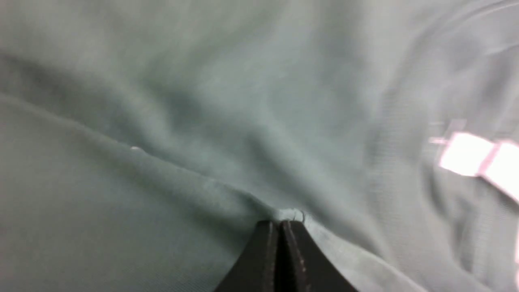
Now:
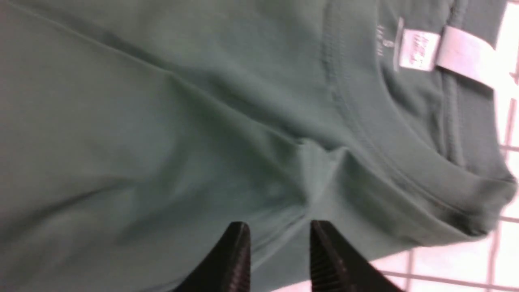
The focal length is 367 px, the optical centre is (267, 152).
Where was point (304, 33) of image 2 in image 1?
[355, 111]
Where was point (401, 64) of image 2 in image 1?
[441, 165]
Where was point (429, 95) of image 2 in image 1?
[464, 203]
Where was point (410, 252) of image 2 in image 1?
out of view
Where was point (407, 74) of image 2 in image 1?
[448, 176]
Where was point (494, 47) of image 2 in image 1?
out of view
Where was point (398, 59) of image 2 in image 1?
[438, 160]
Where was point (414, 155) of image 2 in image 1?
[438, 261]
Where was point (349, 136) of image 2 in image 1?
[377, 227]
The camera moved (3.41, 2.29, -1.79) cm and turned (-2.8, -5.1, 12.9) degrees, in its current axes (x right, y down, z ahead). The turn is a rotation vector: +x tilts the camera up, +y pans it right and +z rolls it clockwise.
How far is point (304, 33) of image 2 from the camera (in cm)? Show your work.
Match in image 1: (355, 111)
Lens distortion: small
With the camera's turn undone = (355, 111) rotated by (2.8, 5.1, -12.9) degrees = (377, 69)
Parallax in x = 377 - 304 = 73 px
Pixels from centre = 377 - 267 = 110 px
Depth = (focal length * move right - pixels from centre * move ahead) / parallax = (367 * 3.41 - 110 * (-1.79)) / 73 = (1251.47 - (-196.9)) / 73 = 1448.37 / 73 = 19.8 cm
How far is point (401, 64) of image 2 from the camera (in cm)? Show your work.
Match in image 1: (441, 165)
Lens distortion: small
With the camera's turn undone = (441, 165) rotated by (2.8, 5.1, -12.9) degrees = (479, 102)
Parallax in x = 479 - 401 = 78 px
Pixels from centre = 479 - 267 = 212 px
Depth = (focal length * move right - pixels from centre * move ahead) / parallax = (367 * 3.41 - 212 * (-1.79)) / 78 = (1251.47 - (-379.48)) / 78 = 1630.95 / 78 = 20.9 cm
